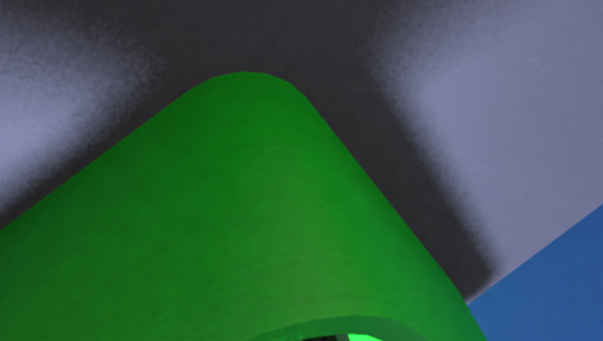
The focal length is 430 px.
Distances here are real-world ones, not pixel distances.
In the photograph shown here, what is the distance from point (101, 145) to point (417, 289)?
0.073m

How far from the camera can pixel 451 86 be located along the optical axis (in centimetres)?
10.9

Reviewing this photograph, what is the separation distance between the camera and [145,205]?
0.076m

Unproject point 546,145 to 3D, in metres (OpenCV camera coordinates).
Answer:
(0.076, -0.008, 0.134)

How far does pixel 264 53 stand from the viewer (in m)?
0.090

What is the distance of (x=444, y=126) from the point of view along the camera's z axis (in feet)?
0.387

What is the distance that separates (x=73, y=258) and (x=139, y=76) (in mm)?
37

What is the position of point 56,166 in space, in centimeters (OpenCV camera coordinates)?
(-5.5, -0.1, 9.6)

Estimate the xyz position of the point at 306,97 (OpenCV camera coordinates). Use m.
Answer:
(0.001, -0.017, 0.100)

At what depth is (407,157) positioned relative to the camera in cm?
12.3

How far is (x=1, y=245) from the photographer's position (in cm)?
9.9

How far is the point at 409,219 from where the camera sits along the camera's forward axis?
14.3 cm

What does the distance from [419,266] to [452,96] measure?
0.044m

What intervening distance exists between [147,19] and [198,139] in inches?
0.96

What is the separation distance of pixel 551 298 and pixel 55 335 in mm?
469

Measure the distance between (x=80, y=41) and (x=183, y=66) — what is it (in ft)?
0.062

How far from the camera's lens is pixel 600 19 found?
10.6cm

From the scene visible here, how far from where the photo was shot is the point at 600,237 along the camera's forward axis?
410 mm
